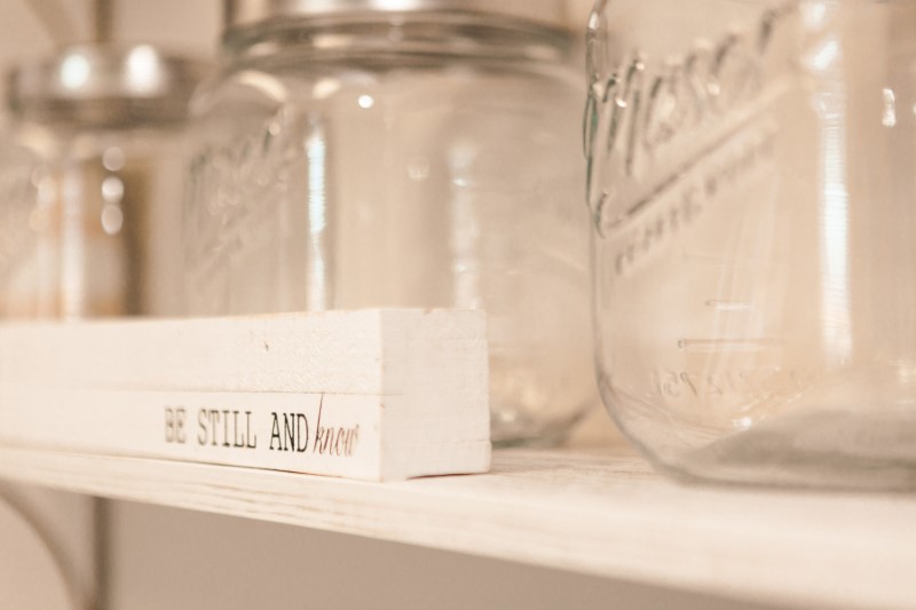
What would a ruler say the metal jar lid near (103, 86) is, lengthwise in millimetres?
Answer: Approx. 84 millimeters
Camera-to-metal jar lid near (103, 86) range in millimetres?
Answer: Approx. 807 millimeters
